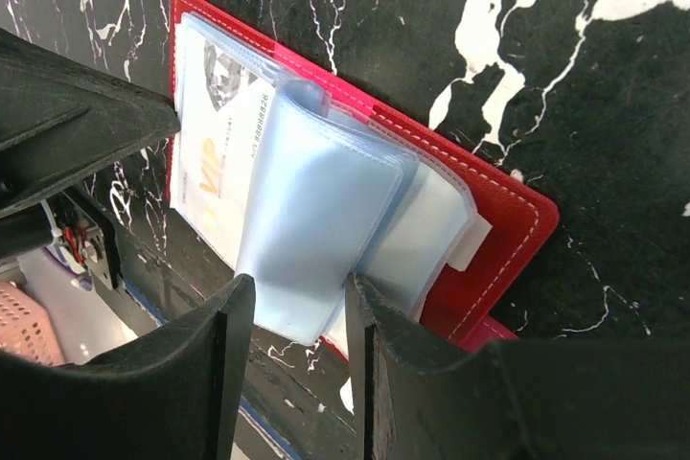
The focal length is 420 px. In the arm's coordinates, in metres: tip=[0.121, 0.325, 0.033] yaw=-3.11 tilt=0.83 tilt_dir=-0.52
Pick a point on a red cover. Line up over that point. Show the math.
Red cover: at (517, 210)
Spot straight below the gripper: (302, 280)
Error right in the image ≈ 0.061 m
Error up in the image ≈ 0.041 m
Image right, in the arm's axes = (cos(yaw), sin(yaw)) = (cos(-3.11), sin(-3.11)) = (-1.000, -0.032)
Image up, in the arm's axes = (-sin(yaw), cos(yaw)) = (0.032, -1.000)
Move = error right · image right + error up · image up = 0.061 · (-1.000, -0.032) + 0.041 · (0.032, -1.000) = (-0.060, -0.043) m
Goal = tip + move = (0.121, 0.325) + (-0.060, -0.043) = (0.061, 0.282) m
Length of the move = √((-0.060)² + (-0.043)²) = 0.074 m
Lined up to begin with (within 0.02 m)? 0.074 ≥ 0.02, so no
